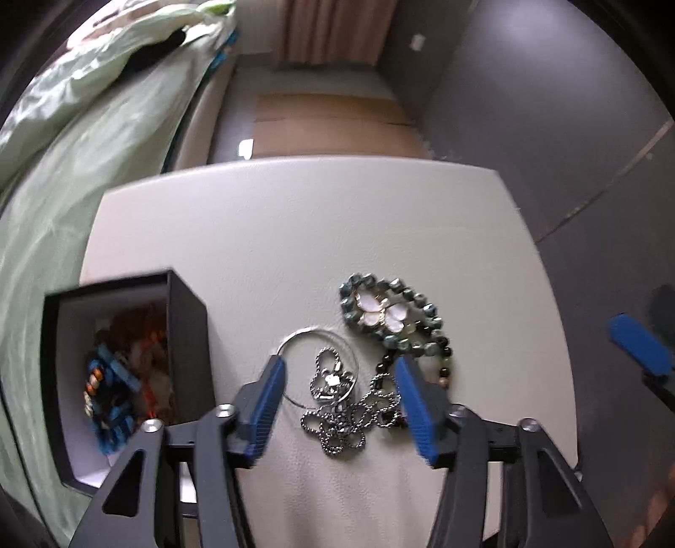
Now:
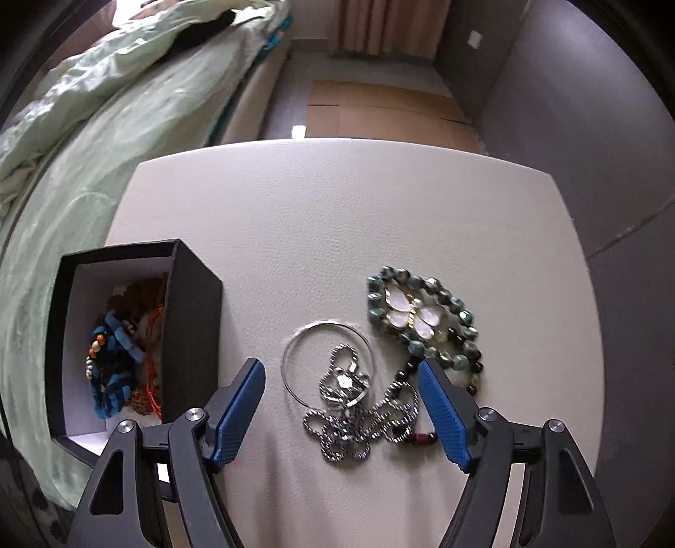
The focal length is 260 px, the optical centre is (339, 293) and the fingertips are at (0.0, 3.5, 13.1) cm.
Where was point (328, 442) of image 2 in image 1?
[327, 437]
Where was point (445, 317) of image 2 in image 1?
[412, 312]
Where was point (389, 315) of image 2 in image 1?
[362, 317]
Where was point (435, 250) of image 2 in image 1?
[396, 254]
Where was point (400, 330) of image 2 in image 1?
[374, 328]
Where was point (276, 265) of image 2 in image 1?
[254, 283]
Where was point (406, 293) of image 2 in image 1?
[375, 295]
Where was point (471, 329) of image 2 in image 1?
[436, 319]
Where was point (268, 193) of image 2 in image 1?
[238, 216]
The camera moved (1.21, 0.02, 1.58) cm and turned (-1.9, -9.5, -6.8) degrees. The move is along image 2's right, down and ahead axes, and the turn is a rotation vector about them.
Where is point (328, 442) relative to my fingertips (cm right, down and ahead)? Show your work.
In image 1: (327, 437)
Lens distortion: too large to triangulate
Depth ≈ 12.6 cm
Right of the camera ≈ -0.6 cm
Down from the camera ≈ 8.2 cm
Offset = (right, down, depth) - fingertips = (-0.6, 8.2, 12.6) - (0.0, 3.5, 13.1) = (-0.6, 4.7, -0.5) cm
Between the fingers? no
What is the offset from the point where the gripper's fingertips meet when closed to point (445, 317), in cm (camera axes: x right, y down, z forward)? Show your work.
In image 1: (412, 312)
Lens distortion: too large to triangulate
Depth ≈ 14.9 cm
Right of the camera ≈ 6.5 cm
Down from the camera ≈ 1.5 cm
Offset = (right, down, depth) - fingertips = (6.5, 1.5, 14.9) - (0.0, 3.5, 13.1) = (6.5, -2.0, 1.8) cm
Between the fingers? no
